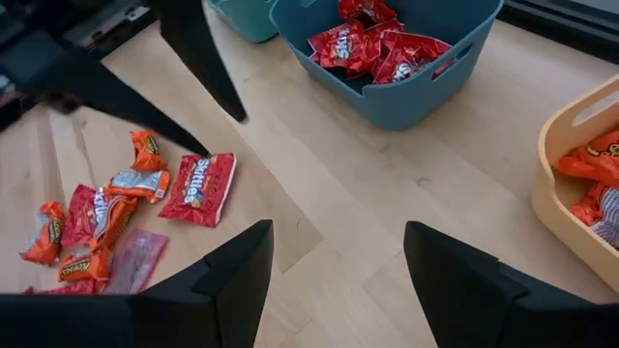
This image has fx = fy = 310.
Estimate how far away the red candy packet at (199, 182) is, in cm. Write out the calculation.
Actual span ≈ 7.4 cm
Opposite edges: (188, 220), (207, 157)
Span in pixels = √((207 − 188)² + (220 − 157)²) = 66 px
Depth = focal length × actual span / span in pixels = 310 × 7.4 / 66 = 34.8 cm
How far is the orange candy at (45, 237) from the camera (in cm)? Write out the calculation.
Actual span ≈ 6.9 cm
Opposite edges: (35, 262), (61, 205)
Span in pixels = √((61 − 35)² + (262 − 205)²) = 63 px
Depth = focal length × actual span / span in pixels = 310 × 6.9 / 63 = 34.0 cm
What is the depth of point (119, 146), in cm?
43.0
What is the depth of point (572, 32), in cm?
29.1
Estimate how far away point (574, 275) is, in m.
0.212
